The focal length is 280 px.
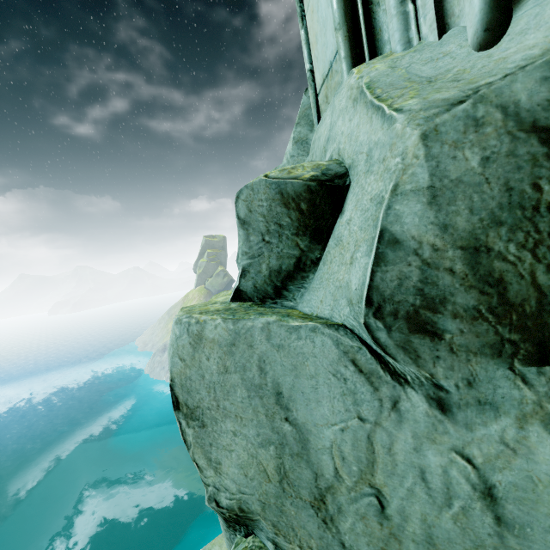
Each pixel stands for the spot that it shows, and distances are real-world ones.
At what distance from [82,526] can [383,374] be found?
41.0 meters

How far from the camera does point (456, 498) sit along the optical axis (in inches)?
27.8

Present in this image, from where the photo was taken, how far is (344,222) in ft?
3.55

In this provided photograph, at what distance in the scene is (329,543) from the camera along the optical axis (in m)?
0.85

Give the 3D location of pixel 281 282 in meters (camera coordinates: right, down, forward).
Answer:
(0.03, 0.03, 1.29)

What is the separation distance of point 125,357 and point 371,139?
78792mm

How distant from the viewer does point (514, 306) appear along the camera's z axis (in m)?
0.74

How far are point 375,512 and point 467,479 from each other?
0.28 meters

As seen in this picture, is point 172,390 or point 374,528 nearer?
point 374,528

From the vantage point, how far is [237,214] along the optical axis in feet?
4.38

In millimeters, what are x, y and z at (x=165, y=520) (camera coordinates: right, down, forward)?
(-10820, 24228, 27156)

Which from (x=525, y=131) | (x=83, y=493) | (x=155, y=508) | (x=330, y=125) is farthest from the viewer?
(x=83, y=493)

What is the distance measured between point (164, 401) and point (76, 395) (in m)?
35.0

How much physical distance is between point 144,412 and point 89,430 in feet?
37.0

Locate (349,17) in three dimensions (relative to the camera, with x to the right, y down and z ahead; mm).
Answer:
(341, -1181, 1262)

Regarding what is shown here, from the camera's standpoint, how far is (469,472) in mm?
697

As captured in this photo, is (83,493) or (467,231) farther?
(83,493)

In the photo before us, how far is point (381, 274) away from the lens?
0.82 meters

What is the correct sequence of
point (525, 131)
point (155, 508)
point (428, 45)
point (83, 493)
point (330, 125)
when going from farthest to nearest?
point (83, 493) > point (155, 508) > point (330, 125) > point (428, 45) > point (525, 131)

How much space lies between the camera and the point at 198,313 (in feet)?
3.86

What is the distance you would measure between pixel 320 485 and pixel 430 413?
0.43 meters

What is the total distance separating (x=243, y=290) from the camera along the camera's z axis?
133cm
